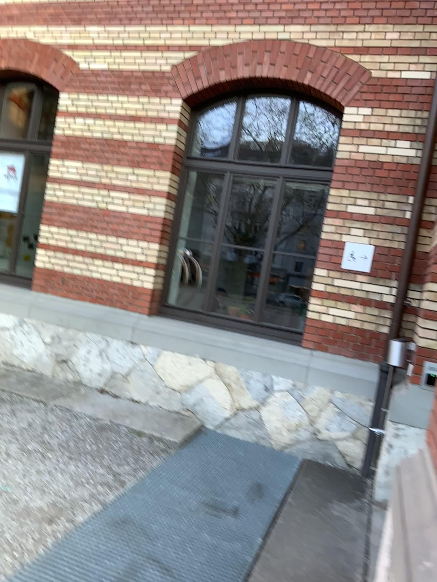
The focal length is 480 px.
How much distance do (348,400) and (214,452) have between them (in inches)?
51.7

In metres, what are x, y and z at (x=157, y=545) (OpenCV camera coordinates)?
(-0.35, 1.50, 2.79)

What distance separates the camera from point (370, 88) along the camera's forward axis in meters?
4.53

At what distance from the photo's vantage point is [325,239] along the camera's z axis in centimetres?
464

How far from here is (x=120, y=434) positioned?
4.29 meters

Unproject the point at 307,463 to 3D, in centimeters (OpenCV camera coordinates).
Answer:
(80, 161, 434)

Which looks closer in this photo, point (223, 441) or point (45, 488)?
point (45, 488)

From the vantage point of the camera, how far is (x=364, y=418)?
439cm

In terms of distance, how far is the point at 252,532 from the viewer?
121 inches

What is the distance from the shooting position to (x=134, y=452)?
13.1 ft

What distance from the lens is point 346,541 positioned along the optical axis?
10.1 ft

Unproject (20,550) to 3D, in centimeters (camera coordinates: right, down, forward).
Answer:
(-105, 142, 257)

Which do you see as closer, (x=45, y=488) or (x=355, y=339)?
(x=45, y=488)

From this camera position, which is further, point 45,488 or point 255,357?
point 255,357

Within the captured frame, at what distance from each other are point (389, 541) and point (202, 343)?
3140 mm

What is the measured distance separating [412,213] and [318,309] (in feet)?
3.97

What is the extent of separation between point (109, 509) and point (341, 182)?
3417 millimetres

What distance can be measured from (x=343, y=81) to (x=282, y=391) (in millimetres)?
3023

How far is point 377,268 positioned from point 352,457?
175 centimetres

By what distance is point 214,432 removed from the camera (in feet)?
15.8

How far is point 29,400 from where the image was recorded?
4.67 m
